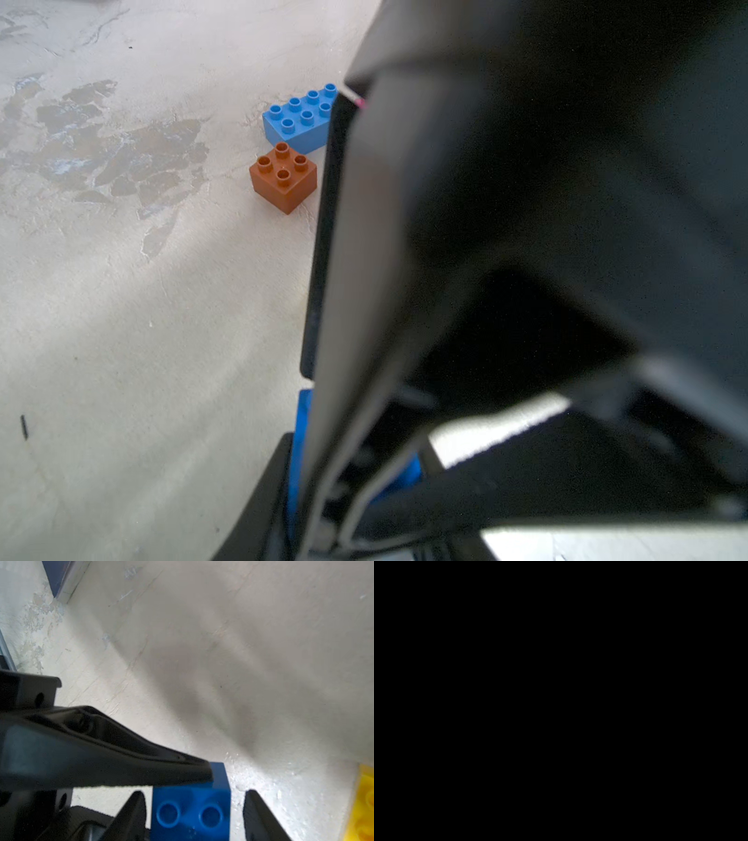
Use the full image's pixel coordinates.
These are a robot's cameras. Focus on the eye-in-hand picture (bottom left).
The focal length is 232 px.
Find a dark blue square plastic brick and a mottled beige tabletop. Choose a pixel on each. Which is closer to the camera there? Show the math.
Dark blue square plastic brick: at (189, 827), depth ≈ 9.2 cm
Mottled beige tabletop: at (296, 632), depth ≈ 14.6 cm
Depths: 9.2 < 14.6
Closer to the camera: dark blue square plastic brick
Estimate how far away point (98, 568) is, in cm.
26.4
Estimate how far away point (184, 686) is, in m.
0.192
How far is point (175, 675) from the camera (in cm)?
19.8
